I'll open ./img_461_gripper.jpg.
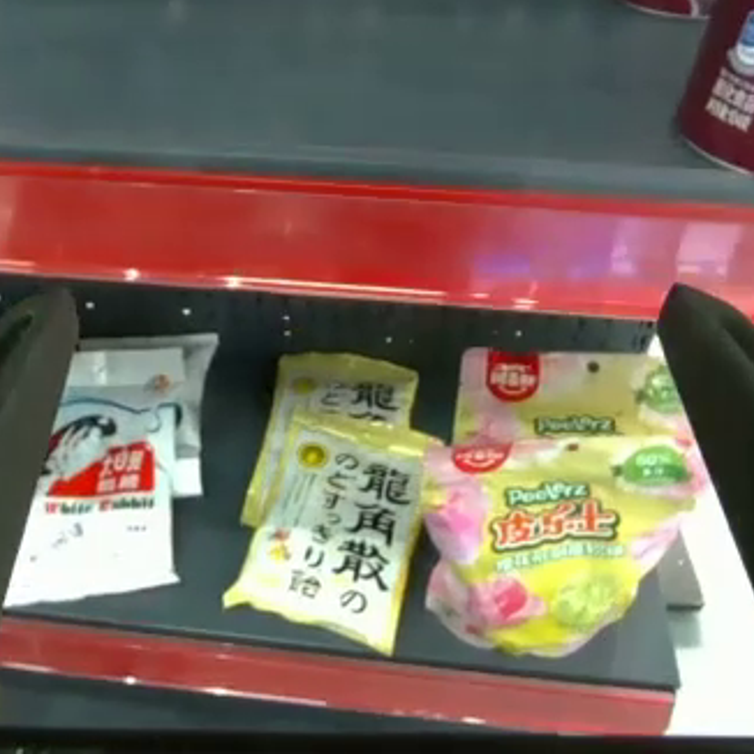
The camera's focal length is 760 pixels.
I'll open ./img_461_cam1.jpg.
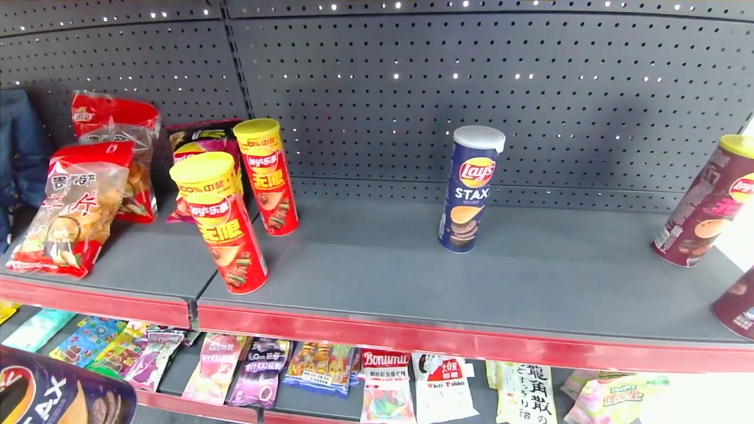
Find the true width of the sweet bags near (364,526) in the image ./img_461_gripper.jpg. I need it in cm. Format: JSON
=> {"value_cm": 11.9}
